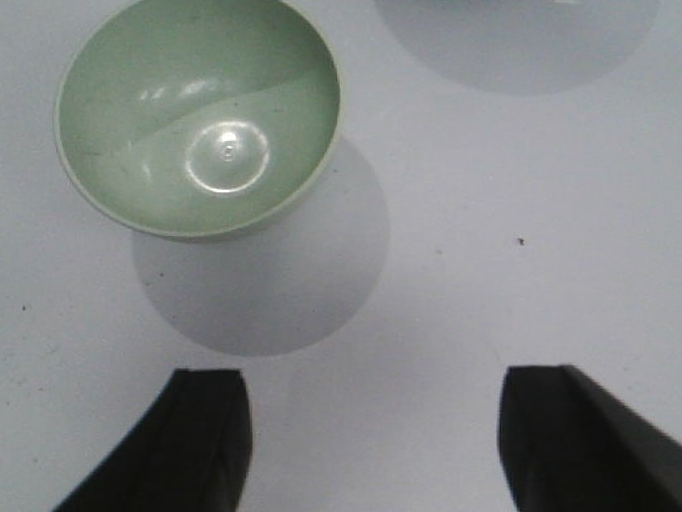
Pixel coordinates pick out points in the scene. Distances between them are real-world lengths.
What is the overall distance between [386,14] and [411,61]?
36 millimetres

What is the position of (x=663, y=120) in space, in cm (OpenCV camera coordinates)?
(17.8, -7.5, 33.6)

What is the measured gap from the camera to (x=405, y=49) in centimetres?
35.8

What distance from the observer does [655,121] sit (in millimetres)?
336

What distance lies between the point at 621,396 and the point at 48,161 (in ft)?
1.061

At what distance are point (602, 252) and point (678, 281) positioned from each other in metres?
0.039

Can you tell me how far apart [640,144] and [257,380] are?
0.239 m

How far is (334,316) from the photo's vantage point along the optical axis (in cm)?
31.2

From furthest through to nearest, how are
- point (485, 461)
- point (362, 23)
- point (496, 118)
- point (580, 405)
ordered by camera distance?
point (362, 23), point (496, 118), point (485, 461), point (580, 405)

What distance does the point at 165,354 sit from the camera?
0.311m

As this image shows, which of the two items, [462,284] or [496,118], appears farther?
[496,118]

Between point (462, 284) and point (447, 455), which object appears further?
point (462, 284)

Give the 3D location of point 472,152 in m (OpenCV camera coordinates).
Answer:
(0.072, -0.057, 0.336)

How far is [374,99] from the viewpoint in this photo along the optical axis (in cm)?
34.9

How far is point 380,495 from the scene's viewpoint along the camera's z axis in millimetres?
287

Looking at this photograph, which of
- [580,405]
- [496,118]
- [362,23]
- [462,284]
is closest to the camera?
[580,405]

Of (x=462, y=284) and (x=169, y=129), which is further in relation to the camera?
(x=169, y=129)

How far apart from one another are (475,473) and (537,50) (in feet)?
0.774

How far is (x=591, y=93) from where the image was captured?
0.343m

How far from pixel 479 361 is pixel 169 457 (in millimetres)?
234

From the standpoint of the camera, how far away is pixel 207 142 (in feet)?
1.137

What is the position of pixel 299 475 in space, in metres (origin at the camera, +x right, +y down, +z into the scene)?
(-0.019, 0.102, 0.291)

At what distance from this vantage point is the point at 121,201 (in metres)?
0.309
